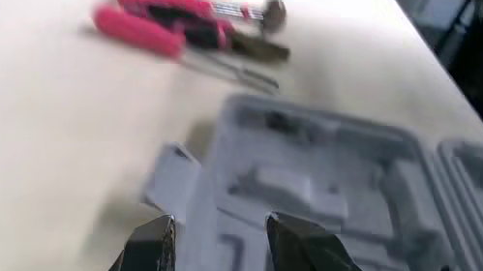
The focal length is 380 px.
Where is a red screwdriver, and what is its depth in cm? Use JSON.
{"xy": [139, 32], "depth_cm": 32.4}
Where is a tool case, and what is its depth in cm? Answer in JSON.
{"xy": [410, 211], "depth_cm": 18.7}
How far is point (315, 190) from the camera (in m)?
0.20
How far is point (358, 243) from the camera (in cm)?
18.2
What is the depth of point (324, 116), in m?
0.23
